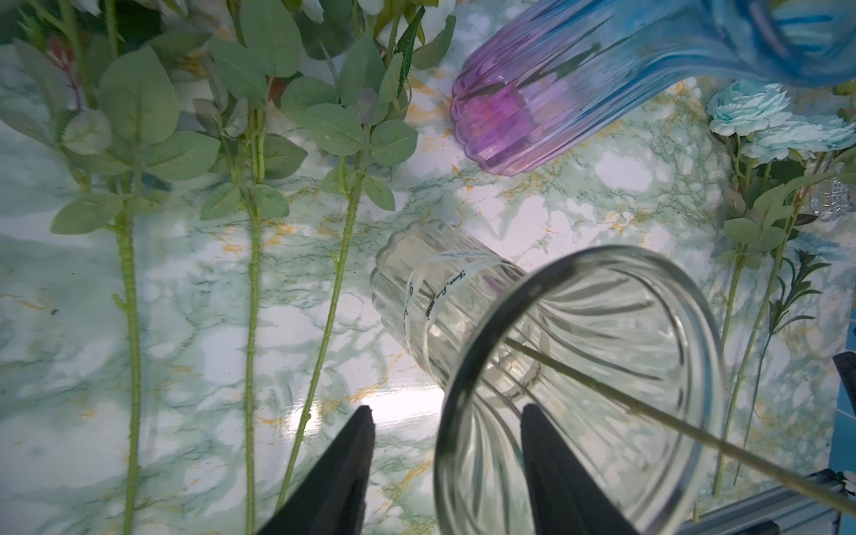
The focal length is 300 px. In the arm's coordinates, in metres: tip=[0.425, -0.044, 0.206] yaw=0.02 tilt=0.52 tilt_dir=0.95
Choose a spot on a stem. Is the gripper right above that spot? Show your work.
Stem: pixel (358, 186)
Spot straight below the gripper: (376, 302)
Error right in the picture ≈ -0.015 m
Error up in the picture ≈ 0.089 m
Picture right, in the arm's axes = (cos(yaw), sin(yaw)) = (cos(0.02), sin(0.02)) = (1.000, 0.020)
Picture up, in the arm's axes = (-sin(yaw), cos(yaw)) = (-0.020, 1.000)
Move = error right * picture right + error up * picture up = -0.015 * (1.000, 0.020) + 0.089 * (-0.020, 1.000) = (-0.017, 0.089) m
Target = tip + move = (0.425, -0.044) + (-0.017, 0.089) = (0.408, 0.045) m
Distance to move = sqrt((-0.017)^2 + 0.089^2) = 0.091 m
Lined up (within 0.02 m)? 0.091 >= 0.02, so no
